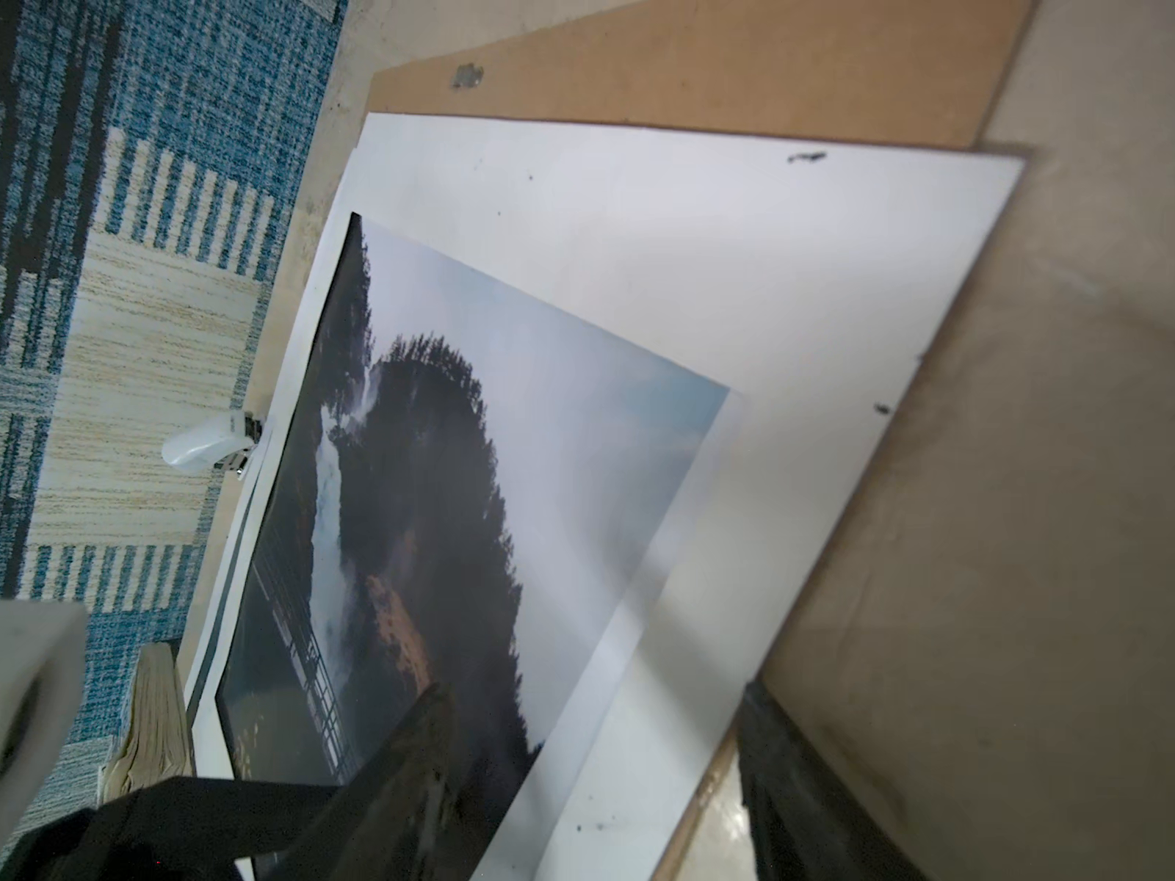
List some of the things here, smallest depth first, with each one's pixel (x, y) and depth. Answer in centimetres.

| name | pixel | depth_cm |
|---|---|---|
| brown cardboard sheet | [927, 73] | 9.4 |
| white matted photo print | [565, 423] | 14.4 |

